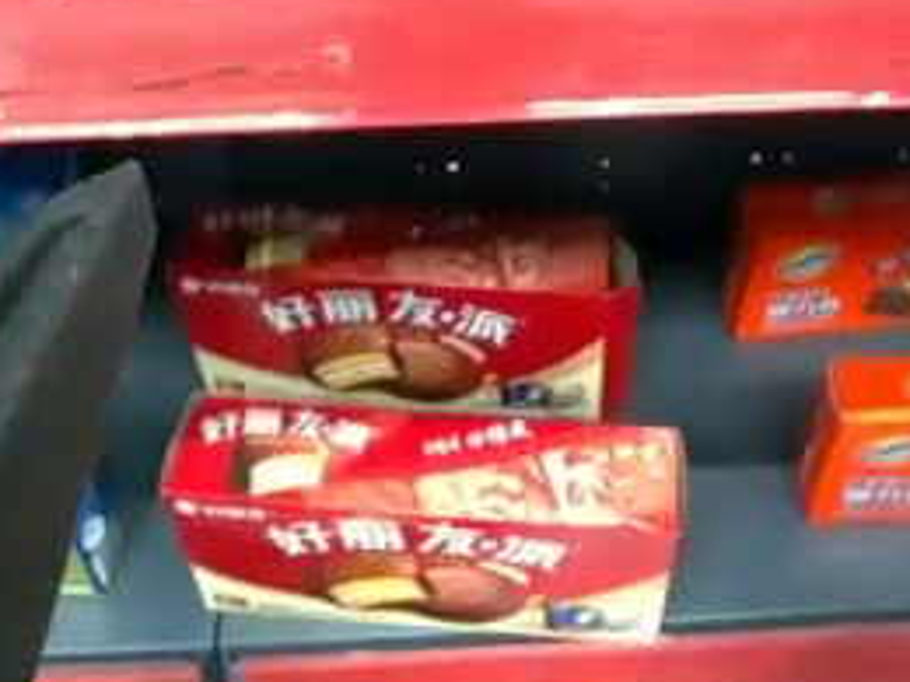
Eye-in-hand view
Question: the depth at the red box near (404, 519)? Roughly is fine.
Answer: 0.52 meters

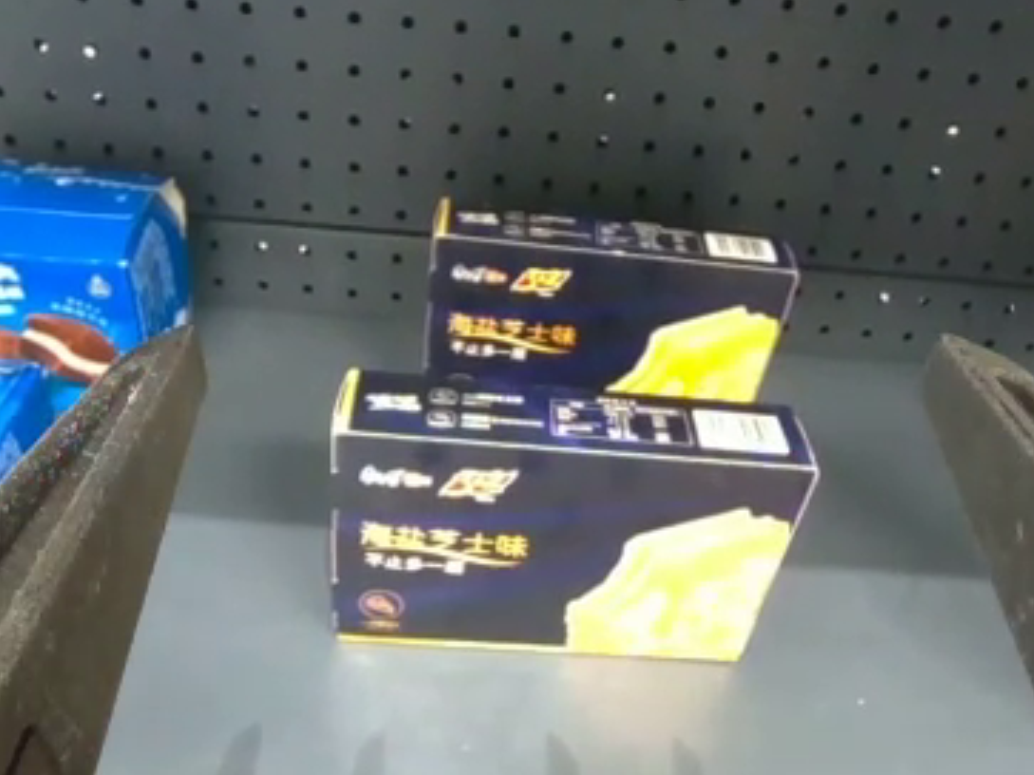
Question: the depth at the navy biscuit box near (562, 519)? Roughly is fine.
Answer: 0.32 meters

